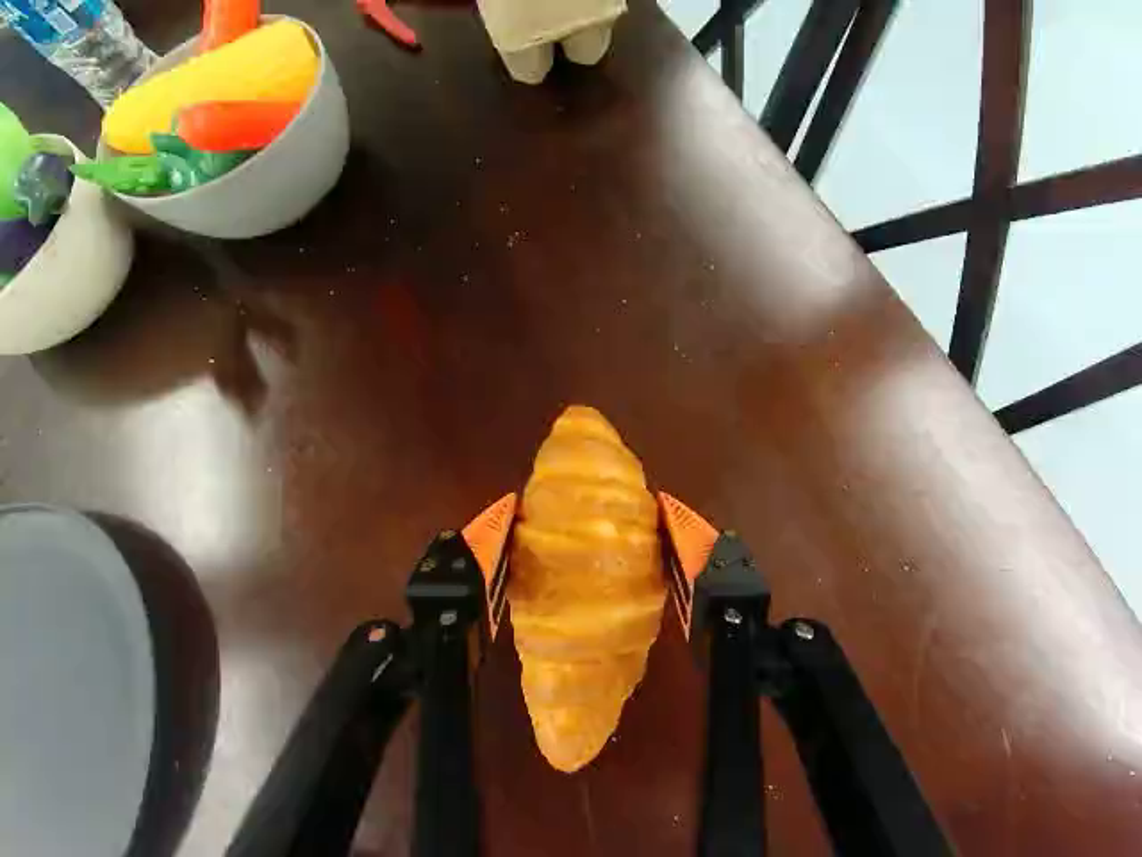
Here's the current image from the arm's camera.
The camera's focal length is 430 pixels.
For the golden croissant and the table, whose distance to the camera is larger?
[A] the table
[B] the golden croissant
[A] the table
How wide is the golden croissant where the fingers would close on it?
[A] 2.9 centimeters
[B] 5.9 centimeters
[B] 5.9 centimeters
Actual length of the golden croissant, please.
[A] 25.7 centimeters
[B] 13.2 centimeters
[B] 13.2 centimeters
